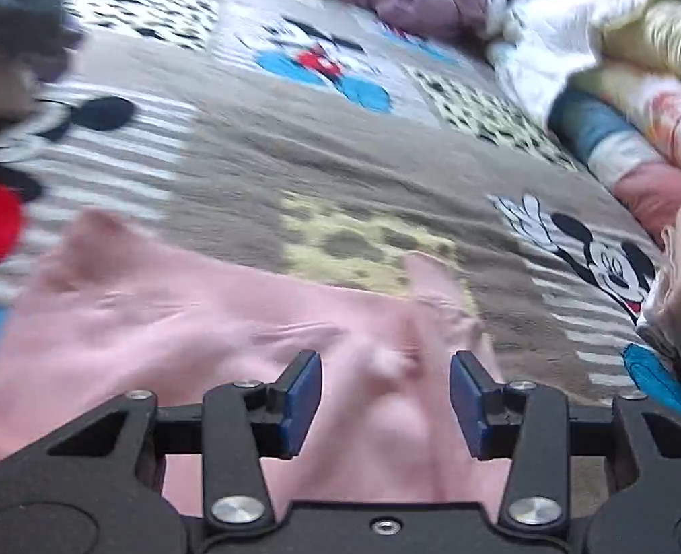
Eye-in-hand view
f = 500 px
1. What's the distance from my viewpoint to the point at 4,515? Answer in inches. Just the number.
2.0
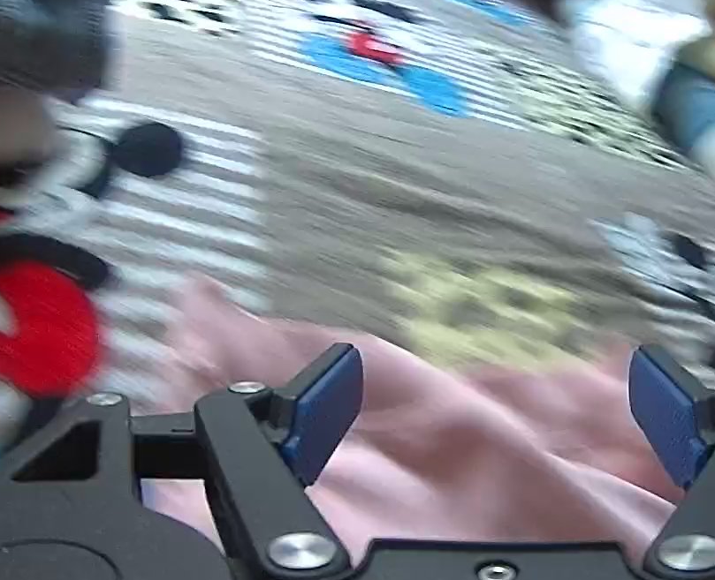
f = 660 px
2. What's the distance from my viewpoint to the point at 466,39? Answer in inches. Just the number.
33.6
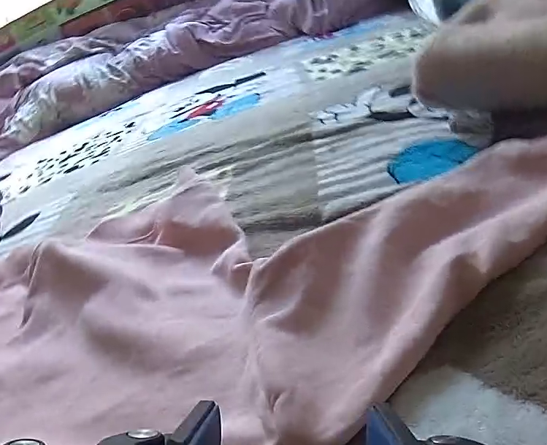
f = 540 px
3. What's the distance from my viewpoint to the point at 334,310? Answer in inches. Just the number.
9.4
